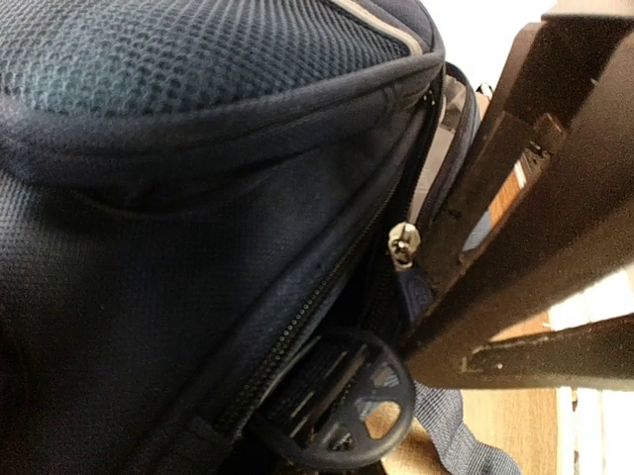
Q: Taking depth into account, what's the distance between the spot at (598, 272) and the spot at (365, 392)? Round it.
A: It's about 0.05 m.
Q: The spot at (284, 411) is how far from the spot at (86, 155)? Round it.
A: I get 0.06 m.
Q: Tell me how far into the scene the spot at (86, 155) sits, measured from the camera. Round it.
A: Estimated at 0.04 m.
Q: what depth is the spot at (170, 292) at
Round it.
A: Its depth is about 0.05 m.
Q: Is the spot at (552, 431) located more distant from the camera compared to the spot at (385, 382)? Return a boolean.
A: True
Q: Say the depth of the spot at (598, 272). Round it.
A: The spot at (598, 272) sits about 0.03 m away.
